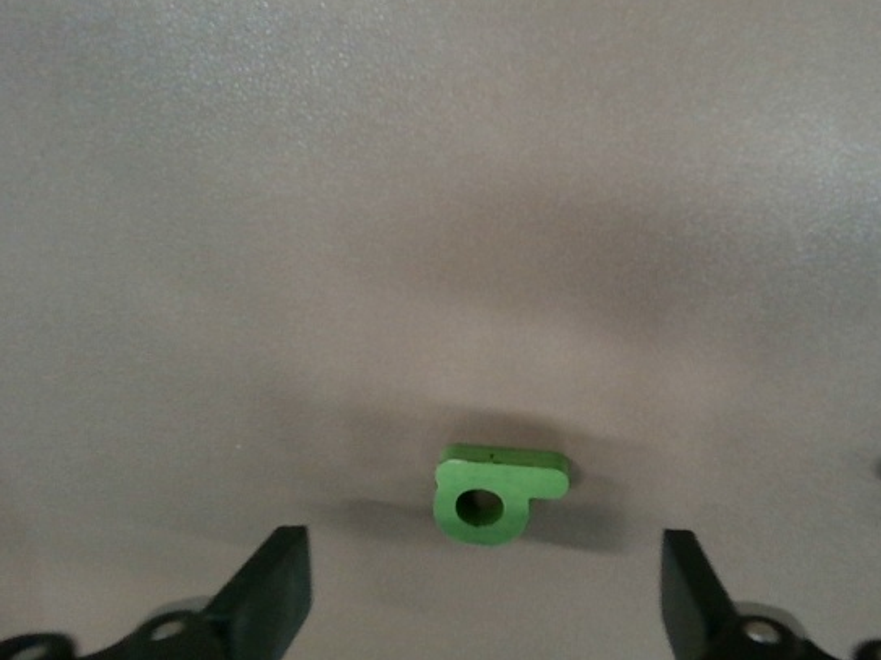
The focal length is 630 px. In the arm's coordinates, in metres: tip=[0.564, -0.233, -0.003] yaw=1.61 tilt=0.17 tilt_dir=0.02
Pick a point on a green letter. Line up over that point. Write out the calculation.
Green letter: at (495, 495)
Where the gripper would land: (485, 559)
Error right in the picture ≈ 0.003 m
Error up in the picture ≈ 0.020 m
Picture right, in the arm's axes = (cos(yaw), sin(yaw)) = (cos(1.61), sin(1.61)) = (-0.039, 0.999)
Picture up, in the arm's axes = (-sin(yaw), cos(yaw)) = (-0.999, -0.039)
Move = error right × picture right + error up × picture up = 0.003 × (-0.039, 0.999) + 0.020 × (-0.999, -0.039) = (-0.020, 0.002) m
New position = tip + move = (0.564, -0.233) + (-0.020, 0.002) = (0.544, -0.231) m
Distance to move = √((-0.020)² + 0.002²) = 0.02010 m
Already lined up (within 0.02 m)? 0.02010 ≥ 0.02, so no
